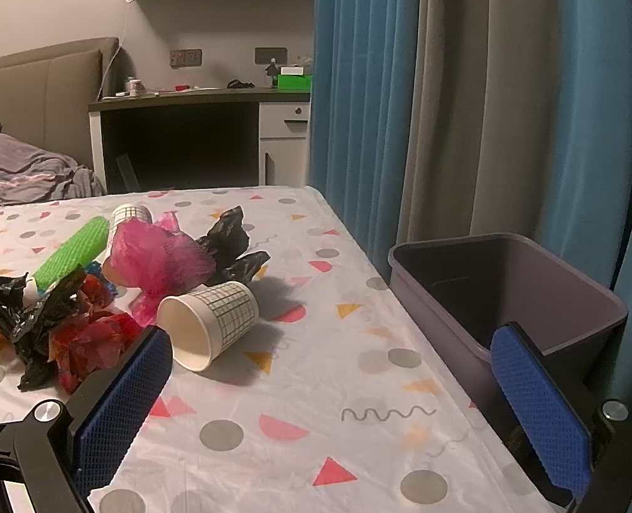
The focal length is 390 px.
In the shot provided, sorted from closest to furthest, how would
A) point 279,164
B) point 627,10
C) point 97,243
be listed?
point 627,10 < point 97,243 < point 279,164

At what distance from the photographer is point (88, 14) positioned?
146.1 centimetres

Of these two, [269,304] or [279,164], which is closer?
[269,304]

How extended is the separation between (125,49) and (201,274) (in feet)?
6.15

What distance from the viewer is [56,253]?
1.315ft

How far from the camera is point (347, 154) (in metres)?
1.02

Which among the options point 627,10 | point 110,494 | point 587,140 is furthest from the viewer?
point 587,140

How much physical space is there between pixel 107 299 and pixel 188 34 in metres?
1.86

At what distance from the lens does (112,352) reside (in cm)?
27.9

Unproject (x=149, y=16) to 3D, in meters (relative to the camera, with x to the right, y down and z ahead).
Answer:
(-0.873, -1.202, 1.571)

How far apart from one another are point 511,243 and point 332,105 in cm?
83.2

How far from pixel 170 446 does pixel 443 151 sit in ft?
1.76

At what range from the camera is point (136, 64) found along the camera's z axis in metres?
1.68

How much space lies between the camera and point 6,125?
54.14 inches

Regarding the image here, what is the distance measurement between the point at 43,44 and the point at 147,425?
7.133ft

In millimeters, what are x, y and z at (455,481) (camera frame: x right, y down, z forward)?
(91, 154, 217)

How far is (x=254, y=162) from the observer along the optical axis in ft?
5.24

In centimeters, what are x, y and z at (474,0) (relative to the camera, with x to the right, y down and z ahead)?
(23.3, -37.3, 44.4)

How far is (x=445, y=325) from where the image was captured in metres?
0.32

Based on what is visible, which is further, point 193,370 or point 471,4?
point 471,4

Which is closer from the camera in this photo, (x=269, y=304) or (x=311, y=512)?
(x=311, y=512)

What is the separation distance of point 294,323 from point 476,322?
28.7 cm

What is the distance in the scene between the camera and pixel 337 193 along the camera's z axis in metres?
1.16
